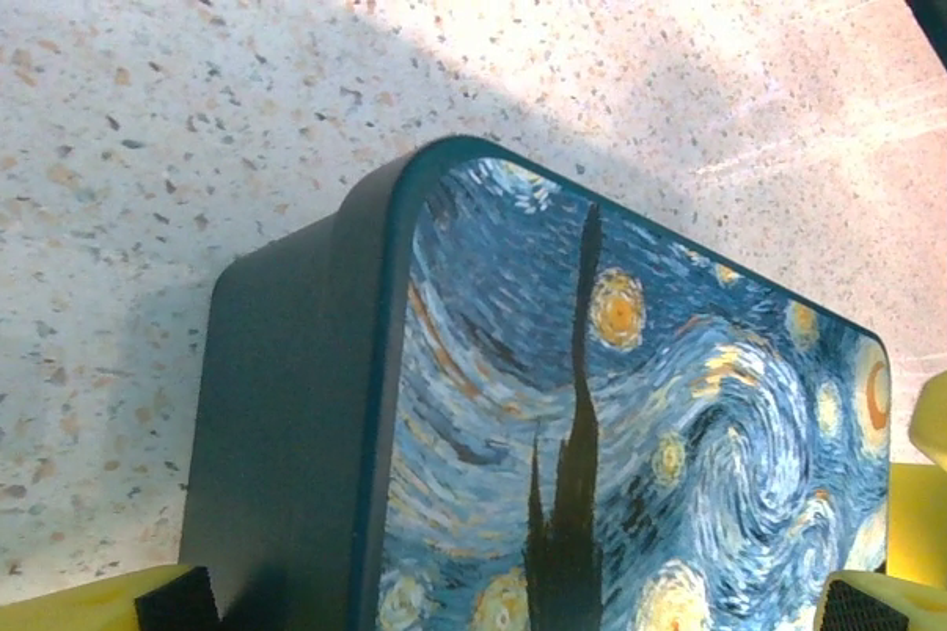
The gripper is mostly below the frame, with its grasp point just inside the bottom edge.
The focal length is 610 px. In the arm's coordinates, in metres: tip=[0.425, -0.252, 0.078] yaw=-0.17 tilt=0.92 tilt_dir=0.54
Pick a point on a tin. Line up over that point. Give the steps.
Tin: at (628, 473)
Spot straight below the gripper: (510, 600)
Gap right in the picture ≈ 0.014 m
Gap up in the picture ≈ 0.020 m
Picture right, in the arm's axes = (cos(yaw), sin(yaw)) = (cos(-0.17), sin(-0.17)) = (0.986, -0.169)
Picture up, in the arm's axes = (-sin(yaw), cos(yaw)) = (0.169, 0.986)
Move = gap right · picture right + gap up · picture up = 0.014 · (0.986, -0.169) + 0.020 · (0.169, 0.986) = (0.017, 0.017) m
New position = tip + move = (0.425, -0.252) + (0.017, 0.017) = (0.442, -0.235) m
Distance to move = √(0.017² + 0.017²) = 0.024 m
Lined up already (within 0.02 m)? 0.024 ≥ 0.02, so no
